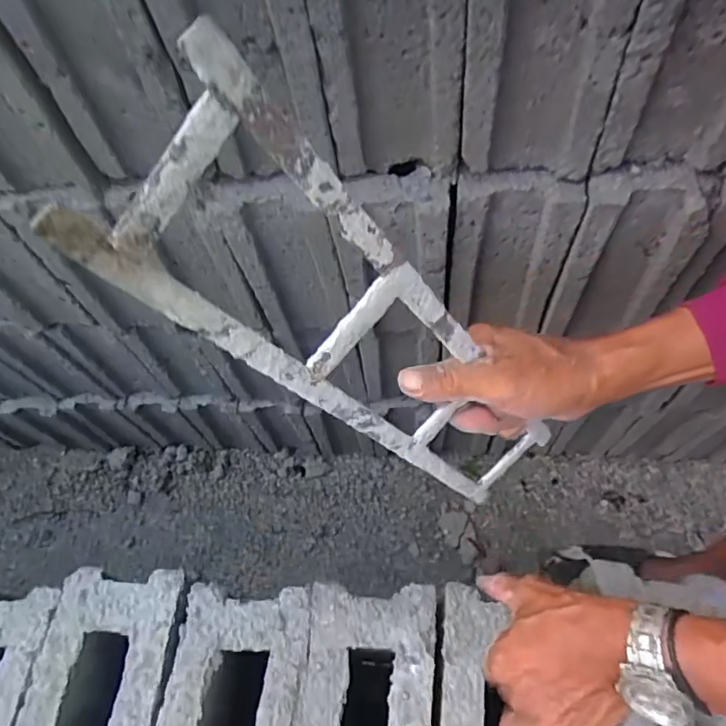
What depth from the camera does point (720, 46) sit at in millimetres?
319

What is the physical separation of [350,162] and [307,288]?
0.159 m

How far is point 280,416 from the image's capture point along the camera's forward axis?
31.90 inches

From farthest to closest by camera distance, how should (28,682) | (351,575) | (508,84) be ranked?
(351,575), (28,682), (508,84)

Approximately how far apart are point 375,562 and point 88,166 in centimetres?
68.7

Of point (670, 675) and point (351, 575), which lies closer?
point (670, 675)

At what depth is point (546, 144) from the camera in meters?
0.388

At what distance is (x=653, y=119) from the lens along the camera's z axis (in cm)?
36.2

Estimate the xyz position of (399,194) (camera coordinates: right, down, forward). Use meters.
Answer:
(0.029, -0.133, 0.412)

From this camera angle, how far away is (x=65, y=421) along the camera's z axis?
85.5cm

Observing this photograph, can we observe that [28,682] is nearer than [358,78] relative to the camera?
No

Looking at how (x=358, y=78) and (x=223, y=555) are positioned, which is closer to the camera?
(x=358, y=78)

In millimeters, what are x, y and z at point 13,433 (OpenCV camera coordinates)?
(-642, 129, 957)

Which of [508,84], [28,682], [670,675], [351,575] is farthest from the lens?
[351,575]

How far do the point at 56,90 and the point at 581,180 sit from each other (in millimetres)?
384

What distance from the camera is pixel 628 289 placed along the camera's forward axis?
1.601ft

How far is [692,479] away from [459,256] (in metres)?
0.691

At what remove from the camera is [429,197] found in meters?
0.411

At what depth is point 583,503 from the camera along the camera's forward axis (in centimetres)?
86.7

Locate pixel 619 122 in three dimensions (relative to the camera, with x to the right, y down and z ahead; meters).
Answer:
(0.174, -0.163, 0.352)

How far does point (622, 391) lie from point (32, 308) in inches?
23.97

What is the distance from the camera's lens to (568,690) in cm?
33.1

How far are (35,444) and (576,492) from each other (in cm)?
100.3
